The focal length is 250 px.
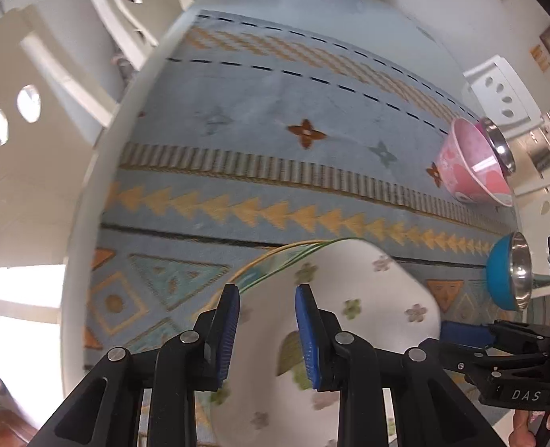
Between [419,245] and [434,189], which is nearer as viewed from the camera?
[419,245]

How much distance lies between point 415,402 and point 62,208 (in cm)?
41.8

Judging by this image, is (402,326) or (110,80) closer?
(402,326)

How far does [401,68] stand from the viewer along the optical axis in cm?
37.3

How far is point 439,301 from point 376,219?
136 mm

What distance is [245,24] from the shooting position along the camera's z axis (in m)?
0.31

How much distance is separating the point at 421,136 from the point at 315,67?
0.625ft

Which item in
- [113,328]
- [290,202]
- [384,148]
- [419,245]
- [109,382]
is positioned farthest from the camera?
[384,148]

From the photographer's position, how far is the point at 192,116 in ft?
0.77

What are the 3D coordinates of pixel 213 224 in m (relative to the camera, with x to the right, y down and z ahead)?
(-0.053, 0.001, 0.206)

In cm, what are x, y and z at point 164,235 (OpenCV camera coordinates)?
(-9.5, 1.0, 19.4)

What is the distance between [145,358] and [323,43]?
0.46 m

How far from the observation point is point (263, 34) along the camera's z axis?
305 mm

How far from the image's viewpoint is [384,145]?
283 millimetres

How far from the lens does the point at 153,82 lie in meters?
0.24

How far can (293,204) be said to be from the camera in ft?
0.75

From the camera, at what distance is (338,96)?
290 millimetres

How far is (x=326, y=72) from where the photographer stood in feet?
0.99

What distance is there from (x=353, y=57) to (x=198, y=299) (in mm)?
435

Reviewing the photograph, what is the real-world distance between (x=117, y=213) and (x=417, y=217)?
1.068 ft

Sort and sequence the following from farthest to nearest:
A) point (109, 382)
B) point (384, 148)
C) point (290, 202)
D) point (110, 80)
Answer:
point (110, 80) → point (384, 148) → point (290, 202) → point (109, 382)

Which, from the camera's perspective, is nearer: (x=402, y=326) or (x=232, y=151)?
(x=402, y=326)

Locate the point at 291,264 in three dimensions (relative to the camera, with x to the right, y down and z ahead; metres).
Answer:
(0.012, 0.029, 0.169)
